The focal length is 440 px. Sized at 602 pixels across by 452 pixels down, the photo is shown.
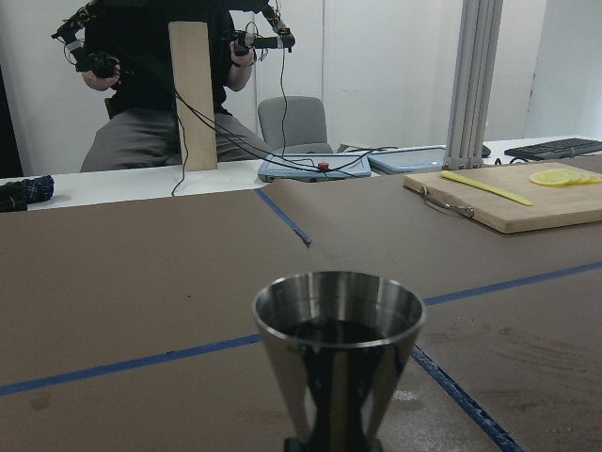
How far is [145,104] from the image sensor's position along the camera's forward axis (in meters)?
1.523

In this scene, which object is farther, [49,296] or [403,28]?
[403,28]

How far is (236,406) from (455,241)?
0.337 meters

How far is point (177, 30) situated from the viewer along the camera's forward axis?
3.721 ft

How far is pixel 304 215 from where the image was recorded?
1.953 ft

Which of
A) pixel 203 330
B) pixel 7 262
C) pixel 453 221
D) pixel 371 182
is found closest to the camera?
pixel 203 330

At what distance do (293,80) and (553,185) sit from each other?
213.6 centimetres

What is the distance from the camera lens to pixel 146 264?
1.485 ft

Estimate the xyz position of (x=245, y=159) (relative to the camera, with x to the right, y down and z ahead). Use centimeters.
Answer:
(-18.5, -22.9, 145.7)

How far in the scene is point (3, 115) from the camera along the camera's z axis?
78.77 inches

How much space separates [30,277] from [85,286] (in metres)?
0.066

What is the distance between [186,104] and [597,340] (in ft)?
3.619

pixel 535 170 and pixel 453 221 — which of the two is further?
pixel 535 170

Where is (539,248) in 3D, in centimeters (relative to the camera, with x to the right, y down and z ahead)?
(26.6, 2.2, 48.8)

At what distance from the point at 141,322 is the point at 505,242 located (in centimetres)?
39.8

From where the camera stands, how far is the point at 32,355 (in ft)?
1.026

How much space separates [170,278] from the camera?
423 millimetres

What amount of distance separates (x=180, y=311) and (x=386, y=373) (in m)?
0.283

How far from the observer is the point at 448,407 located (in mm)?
265

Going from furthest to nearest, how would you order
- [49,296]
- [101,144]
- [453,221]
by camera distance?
[101,144]
[453,221]
[49,296]

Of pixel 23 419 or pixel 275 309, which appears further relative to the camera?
pixel 23 419

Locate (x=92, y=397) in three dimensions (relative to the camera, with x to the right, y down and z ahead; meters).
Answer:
(-0.131, 0.106, 0.274)

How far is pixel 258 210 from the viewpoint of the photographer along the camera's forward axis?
24.14 inches
